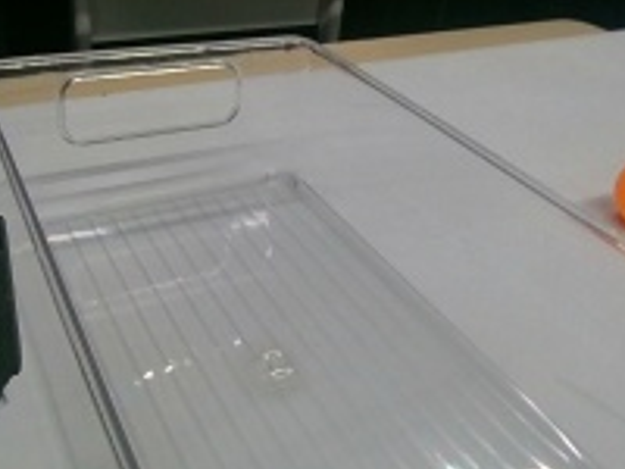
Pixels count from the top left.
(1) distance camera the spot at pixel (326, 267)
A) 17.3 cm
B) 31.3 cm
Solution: B
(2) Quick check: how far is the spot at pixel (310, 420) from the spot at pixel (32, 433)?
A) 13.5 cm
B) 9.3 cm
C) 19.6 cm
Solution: B
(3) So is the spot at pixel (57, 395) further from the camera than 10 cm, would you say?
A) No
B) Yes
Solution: B
